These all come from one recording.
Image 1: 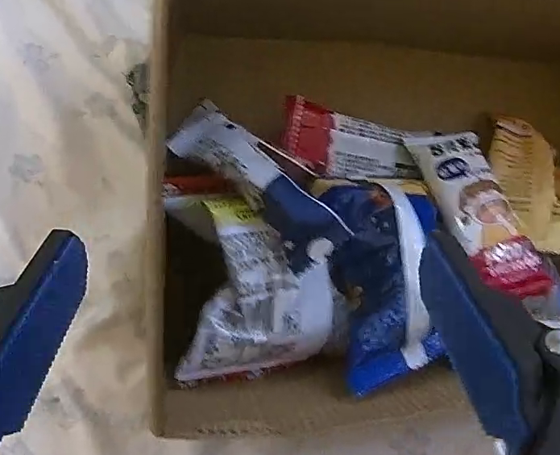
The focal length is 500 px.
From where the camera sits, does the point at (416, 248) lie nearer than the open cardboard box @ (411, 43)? Yes.
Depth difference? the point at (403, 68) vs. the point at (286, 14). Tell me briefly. Looks like 2.1 inches.
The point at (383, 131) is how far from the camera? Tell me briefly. Roughly 10.1 inches.
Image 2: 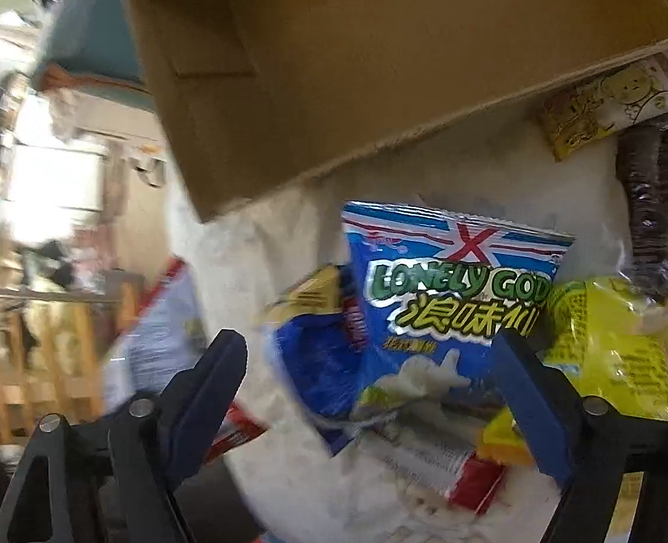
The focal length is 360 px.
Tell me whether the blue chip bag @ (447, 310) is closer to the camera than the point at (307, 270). Yes.
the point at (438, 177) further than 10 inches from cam No.
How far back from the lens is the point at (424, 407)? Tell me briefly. Depth: 7.9 inches.
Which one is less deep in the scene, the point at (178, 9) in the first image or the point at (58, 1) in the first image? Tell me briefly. The point at (178, 9) in the first image is closer to the camera.
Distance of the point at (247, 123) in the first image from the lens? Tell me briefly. It's 10.3 inches away.
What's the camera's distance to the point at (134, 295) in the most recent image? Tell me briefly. Approximately 52.8 inches.
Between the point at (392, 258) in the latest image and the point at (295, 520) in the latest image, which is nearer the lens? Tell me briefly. The point at (392, 258) in the latest image is in front.
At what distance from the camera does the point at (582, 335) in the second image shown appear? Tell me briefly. I'd estimate 4.3 inches.
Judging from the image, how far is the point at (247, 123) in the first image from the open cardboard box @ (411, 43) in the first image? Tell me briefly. Somewhere around 4.3 inches.
